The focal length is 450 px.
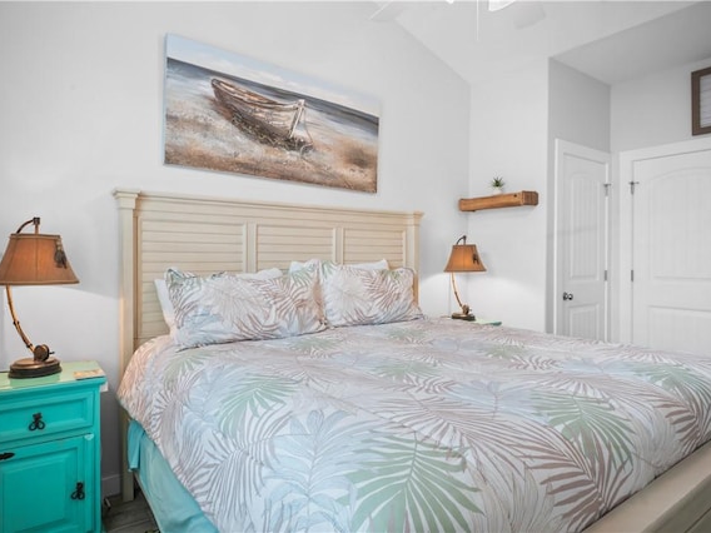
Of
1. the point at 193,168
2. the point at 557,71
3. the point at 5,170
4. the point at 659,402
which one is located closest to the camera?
the point at 659,402

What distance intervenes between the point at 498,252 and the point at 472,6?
1868 millimetres

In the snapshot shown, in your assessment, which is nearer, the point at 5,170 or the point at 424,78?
the point at 5,170

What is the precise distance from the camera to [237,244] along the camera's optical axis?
2.61m

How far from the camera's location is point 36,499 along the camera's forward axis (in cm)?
167

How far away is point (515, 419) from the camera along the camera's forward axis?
104 cm

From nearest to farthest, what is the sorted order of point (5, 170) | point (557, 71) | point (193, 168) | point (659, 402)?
1. point (659, 402)
2. point (5, 170)
3. point (193, 168)
4. point (557, 71)

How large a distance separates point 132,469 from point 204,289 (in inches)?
35.6

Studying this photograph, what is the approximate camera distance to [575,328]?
3.63 metres

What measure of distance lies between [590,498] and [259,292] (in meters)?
1.58

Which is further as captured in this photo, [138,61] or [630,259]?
[630,259]

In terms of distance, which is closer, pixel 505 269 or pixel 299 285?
pixel 299 285

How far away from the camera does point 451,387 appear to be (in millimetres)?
1311

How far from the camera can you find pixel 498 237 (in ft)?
12.4

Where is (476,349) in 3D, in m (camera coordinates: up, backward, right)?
(-0.36, -1.92, 0.51)

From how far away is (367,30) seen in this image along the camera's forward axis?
10.8 ft

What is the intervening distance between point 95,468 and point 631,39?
13.5 ft

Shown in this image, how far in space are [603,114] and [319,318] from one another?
323cm

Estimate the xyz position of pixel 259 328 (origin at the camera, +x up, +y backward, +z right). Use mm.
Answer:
(-291, -2074, -449)

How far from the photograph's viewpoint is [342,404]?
3.64 feet

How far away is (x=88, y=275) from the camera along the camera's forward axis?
2183mm

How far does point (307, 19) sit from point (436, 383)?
8.66ft

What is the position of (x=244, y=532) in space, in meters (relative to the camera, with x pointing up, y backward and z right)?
(-0.59, -0.98, -0.25)
